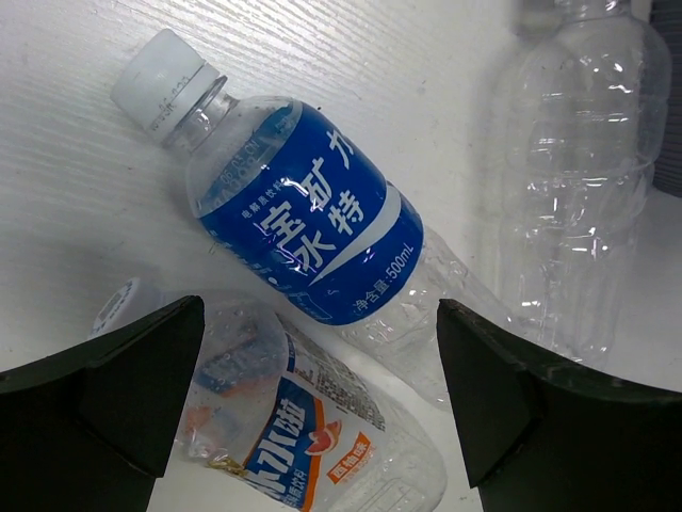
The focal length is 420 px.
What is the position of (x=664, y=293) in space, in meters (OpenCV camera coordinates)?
(0.258, 0.026, 0.322)

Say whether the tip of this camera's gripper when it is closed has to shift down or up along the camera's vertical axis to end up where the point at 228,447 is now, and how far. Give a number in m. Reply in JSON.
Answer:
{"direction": "down", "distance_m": 0.053}

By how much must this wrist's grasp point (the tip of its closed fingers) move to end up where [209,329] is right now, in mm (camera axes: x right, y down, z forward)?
(-43, 10, 14)

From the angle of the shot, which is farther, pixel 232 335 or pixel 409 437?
pixel 409 437

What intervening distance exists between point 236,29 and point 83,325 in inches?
5.60

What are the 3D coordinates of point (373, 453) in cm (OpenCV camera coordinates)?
(1.8, 8.6, 18.5)

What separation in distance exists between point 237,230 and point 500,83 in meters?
0.155

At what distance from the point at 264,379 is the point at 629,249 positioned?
10.70 inches

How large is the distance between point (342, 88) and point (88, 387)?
0.496 feet

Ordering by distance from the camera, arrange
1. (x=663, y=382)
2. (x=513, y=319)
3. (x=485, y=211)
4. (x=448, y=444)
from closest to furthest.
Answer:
(x=485, y=211) → (x=513, y=319) → (x=448, y=444) → (x=663, y=382)

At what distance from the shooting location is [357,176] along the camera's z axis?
0.137 m

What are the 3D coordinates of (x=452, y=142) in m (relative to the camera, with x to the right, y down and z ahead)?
(0.060, -0.059, 0.210)

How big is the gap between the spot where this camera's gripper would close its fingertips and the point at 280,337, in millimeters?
33

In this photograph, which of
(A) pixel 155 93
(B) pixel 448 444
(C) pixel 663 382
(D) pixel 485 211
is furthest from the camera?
(C) pixel 663 382

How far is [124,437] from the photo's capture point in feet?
0.314

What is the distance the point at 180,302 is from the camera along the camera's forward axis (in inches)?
5.37

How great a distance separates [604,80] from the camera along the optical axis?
19.9 cm

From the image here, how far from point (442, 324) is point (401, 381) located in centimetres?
13.6

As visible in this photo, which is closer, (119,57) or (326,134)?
(326,134)

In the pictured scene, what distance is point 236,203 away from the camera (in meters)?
0.129

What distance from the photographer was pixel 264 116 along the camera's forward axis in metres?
0.133

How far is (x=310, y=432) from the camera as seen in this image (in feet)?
0.547

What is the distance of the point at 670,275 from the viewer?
31.6 centimetres

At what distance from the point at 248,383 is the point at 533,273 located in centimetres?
19.8

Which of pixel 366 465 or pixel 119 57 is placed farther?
pixel 366 465

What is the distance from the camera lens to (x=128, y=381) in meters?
0.098

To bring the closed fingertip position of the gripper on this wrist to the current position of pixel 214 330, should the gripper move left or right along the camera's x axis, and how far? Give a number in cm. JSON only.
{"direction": "left", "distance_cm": 4.1}
